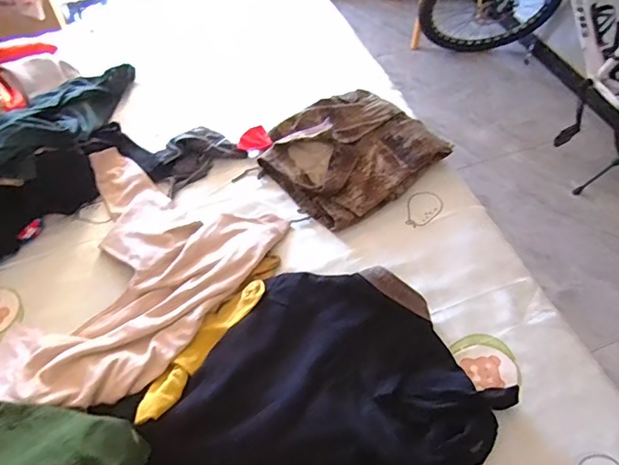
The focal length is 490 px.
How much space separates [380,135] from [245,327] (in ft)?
1.972

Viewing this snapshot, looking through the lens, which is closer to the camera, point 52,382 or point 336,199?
point 52,382

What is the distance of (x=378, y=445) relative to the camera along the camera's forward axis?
77.7cm

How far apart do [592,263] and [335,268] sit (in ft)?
3.880

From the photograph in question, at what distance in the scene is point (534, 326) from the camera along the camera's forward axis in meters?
0.944

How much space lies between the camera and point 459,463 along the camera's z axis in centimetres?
76.4

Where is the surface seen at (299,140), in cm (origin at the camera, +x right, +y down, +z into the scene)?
(-2.4, -22.5, 118.8)

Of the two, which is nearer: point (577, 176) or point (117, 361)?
point (117, 361)

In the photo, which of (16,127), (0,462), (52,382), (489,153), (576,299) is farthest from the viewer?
(489,153)

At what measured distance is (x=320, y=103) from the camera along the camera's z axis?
1269mm

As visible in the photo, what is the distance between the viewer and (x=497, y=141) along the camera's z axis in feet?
6.820

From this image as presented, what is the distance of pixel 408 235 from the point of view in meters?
1.098

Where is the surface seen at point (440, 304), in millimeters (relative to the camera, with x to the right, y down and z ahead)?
(271, 147, 987)

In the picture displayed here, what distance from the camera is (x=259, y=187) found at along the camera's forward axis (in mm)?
1200

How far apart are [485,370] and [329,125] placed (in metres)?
0.643

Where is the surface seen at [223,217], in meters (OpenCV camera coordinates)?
(-0.191, -0.034, 1.098)

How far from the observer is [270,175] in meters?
1.211

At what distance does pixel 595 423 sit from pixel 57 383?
93.9 cm

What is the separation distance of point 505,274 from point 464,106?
55.02 inches

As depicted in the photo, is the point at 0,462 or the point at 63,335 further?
the point at 63,335

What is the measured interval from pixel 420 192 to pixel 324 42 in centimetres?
78.5

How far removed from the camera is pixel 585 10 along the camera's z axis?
1.663 metres

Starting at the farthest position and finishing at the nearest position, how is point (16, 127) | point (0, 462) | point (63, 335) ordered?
point (16, 127), point (63, 335), point (0, 462)
